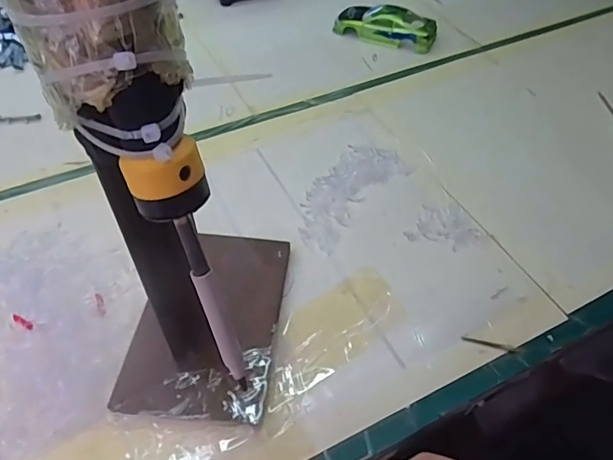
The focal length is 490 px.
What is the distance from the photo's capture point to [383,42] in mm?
610

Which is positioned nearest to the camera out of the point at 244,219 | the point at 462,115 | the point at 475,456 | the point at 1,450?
the point at 1,450

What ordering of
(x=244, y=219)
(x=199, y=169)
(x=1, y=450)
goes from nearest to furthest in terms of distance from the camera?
(x=199, y=169) → (x=1, y=450) → (x=244, y=219)

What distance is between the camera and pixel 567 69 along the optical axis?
0.573 meters

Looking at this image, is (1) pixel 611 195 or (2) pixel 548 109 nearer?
(1) pixel 611 195

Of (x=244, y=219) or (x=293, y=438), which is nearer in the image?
(x=293, y=438)

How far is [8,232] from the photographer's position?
0.411 metres

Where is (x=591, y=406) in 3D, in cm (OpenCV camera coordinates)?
(48.3, 29.8, 84.4)

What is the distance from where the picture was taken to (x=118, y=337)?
14.16 inches

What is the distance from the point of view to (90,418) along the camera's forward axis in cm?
32.0

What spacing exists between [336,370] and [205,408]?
0.307ft

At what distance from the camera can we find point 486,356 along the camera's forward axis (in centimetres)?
35.5

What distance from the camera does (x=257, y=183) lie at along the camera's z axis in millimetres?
464

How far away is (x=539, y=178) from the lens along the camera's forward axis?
0.475 meters

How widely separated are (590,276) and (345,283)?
0.199 meters

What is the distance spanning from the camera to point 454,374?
346mm

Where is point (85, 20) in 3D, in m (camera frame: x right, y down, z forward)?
(-0.063, -0.060, 0.136)

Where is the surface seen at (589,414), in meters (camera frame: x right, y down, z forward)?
(0.480, 0.311, 0.844)

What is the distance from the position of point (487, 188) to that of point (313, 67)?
256 millimetres

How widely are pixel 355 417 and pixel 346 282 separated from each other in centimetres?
10.5

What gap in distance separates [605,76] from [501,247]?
0.304 meters

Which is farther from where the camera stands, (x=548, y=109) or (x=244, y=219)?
(x=548, y=109)

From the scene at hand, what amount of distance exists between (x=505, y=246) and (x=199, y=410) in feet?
0.913
